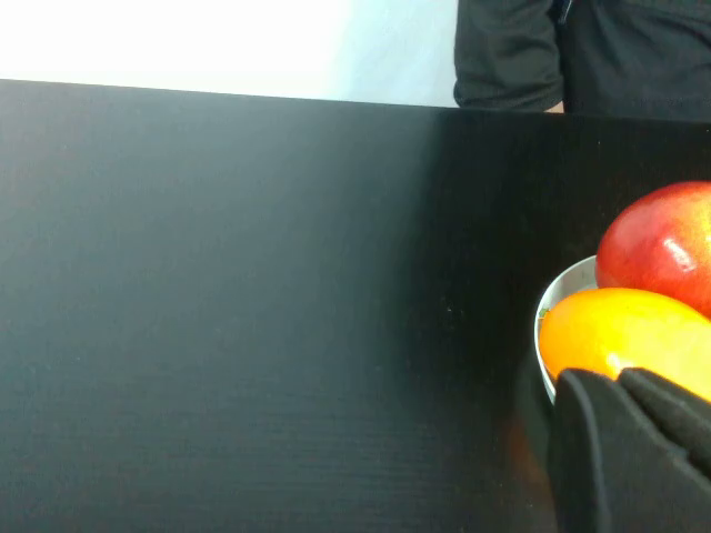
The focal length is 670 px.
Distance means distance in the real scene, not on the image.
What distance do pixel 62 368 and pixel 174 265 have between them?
8.4 centimetres

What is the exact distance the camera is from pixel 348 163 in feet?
1.490

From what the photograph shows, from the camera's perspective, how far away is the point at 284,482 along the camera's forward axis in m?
0.278

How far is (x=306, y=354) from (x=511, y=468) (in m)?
0.110

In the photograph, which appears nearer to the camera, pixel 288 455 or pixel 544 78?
pixel 288 455

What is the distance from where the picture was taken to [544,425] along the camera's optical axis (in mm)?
290

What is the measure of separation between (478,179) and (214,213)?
16.9cm

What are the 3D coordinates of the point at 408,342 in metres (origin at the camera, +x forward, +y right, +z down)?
(0.332, 0.028, 0.033)

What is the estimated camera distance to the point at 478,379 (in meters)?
0.312

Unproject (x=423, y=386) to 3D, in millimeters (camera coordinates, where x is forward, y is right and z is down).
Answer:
(311, 34, 52)

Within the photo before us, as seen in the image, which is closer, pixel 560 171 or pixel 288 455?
pixel 288 455

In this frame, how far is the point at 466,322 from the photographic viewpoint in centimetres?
33.9

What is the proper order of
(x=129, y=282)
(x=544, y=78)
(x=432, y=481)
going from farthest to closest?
1. (x=544, y=78)
2. (x=129, y=282)
3. (x=432, y=481)

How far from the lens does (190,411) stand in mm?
308

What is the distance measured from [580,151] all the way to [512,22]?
0.148 meters

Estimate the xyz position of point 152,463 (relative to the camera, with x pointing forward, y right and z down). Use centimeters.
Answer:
(28.8, -8.5, 8.0)

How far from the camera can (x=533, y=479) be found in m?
0.272

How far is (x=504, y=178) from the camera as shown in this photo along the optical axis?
1.415 feet

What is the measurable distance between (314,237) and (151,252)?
9.6 centimetres

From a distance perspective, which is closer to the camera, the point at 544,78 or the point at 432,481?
the point at 432,481

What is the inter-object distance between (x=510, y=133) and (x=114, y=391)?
12.25 inches

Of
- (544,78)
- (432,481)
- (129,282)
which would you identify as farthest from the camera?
(544,78)

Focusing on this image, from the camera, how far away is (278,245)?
393 millimetres
